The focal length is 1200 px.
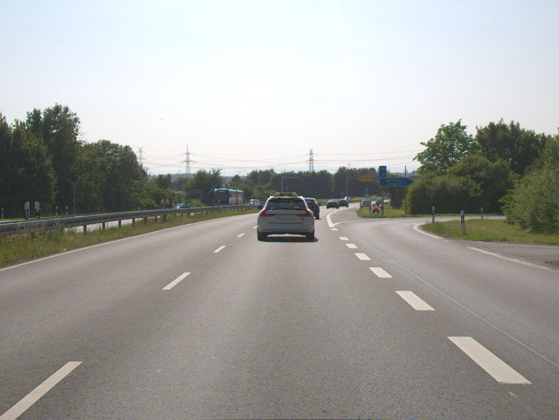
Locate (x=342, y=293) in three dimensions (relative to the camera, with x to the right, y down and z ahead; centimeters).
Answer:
(96, 126, 1811)

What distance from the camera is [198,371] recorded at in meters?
10.2

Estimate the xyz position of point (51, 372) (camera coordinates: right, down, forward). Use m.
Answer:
(-1.95, 1.38, 10.25)

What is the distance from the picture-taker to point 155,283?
20.1 meters

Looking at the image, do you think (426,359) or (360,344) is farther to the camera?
(360,344)

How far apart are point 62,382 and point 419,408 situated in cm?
293

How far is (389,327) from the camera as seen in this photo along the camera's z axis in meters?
13.7

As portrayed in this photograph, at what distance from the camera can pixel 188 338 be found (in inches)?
494

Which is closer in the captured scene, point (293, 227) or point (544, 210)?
point (293, 227)

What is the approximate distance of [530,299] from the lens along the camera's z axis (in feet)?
57.2

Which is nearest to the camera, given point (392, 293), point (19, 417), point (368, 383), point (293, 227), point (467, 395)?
point (19, 417)

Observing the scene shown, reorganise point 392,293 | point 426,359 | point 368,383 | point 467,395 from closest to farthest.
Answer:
point 467,395 < point 368,383 < point 426,359 < point 392,293

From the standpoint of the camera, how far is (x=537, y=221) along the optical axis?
61891 mm

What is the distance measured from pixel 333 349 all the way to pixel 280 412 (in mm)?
3374

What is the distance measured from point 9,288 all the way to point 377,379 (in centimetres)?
1005

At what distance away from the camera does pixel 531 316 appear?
15131mm

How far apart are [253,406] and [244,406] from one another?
90 mm

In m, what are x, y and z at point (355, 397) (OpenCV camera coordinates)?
(0.58, 1.40, 9.02)

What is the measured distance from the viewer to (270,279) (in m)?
21.1

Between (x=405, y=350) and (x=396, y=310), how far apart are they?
13.0ft

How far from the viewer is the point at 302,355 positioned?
1127 centimetres

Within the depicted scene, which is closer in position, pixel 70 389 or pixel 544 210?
pixel 70 389

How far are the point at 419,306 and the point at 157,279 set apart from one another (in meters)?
6.15
